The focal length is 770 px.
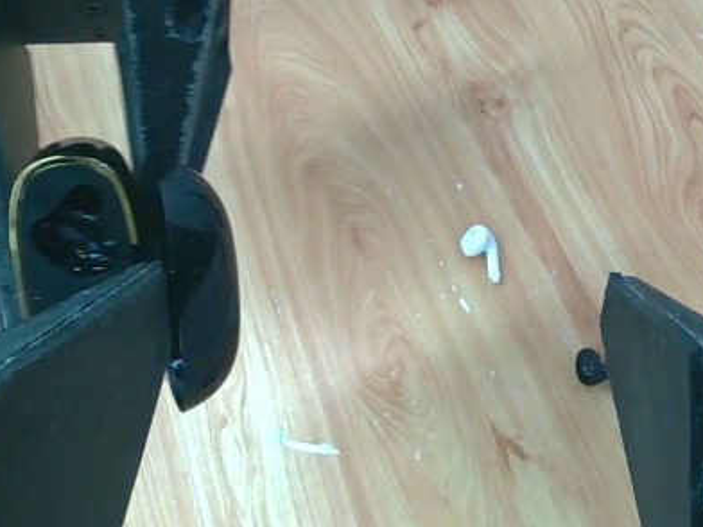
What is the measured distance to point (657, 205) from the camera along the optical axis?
404 millimetres

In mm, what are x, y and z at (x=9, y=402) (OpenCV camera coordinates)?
(-40, 16, 96)

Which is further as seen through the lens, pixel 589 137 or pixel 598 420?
pixel 589 137

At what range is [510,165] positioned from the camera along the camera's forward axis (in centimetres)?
42.9

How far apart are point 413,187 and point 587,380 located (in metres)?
0.143

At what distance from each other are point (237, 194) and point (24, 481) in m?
0.362

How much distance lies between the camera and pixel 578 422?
373 mm

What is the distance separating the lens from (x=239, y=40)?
0.496 metres

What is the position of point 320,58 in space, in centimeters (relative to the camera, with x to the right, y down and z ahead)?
(-1.9, -13.0, 48.0)

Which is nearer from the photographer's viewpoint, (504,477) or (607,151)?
(504,477)

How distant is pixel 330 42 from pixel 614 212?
207 mm

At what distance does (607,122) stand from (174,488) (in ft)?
0.994

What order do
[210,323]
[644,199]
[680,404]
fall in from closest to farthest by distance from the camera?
[680,404] → [210,323] → [644,199]

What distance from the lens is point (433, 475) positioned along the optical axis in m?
0.378

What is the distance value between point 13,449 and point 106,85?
444mm

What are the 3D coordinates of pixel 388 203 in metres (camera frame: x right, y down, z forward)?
(0.022, -0.034, 0.434)

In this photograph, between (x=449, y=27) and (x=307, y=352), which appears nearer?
(x=307, y=352)

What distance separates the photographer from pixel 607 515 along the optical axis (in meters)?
0.357

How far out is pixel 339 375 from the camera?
1.327ft

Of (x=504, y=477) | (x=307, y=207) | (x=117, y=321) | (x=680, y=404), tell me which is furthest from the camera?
(x=307, y=207)

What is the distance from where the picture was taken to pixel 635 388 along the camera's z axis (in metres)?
0.124

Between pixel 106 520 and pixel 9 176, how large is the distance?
7.4cm

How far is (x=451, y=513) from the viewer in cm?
37.1
